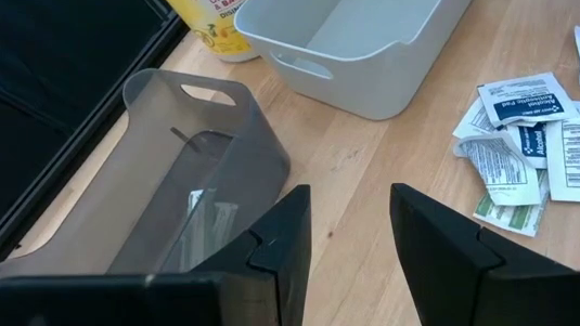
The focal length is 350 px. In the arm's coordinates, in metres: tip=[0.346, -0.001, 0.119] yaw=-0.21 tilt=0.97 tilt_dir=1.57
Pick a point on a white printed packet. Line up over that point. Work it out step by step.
White printed packet: at (505, 170)
Spot straight below the gripper: (395, 278)
Offset right in the image ~ 0.074 m
Offset up in the image ~ 0.054 m
Image right, in the arm's axes = (cos(yaw), sin(yaw)) = (cos(-0.21), sin(-0.21)) = (0.978, -0.208)
Image up, in the arm's axes = (-sin(yaw), cos(yaw)) = (0.208, 0.978)
Move = offset right * image right + offset up * image up = 0.074 * (0.978, -0.208) + 0.054 * (0.208, 0.978) = (0.084, 0.037) m
Goal = tip + move = (0.346, -0.001) + (0.084, 0.037) = (0.430, 0.036) m
Distance to move = sqrt(0.084**2 + 0.037**2) = 0.092 m
Lined up before the move (within 0.02 m)? 0.092 >= 0.02, so no
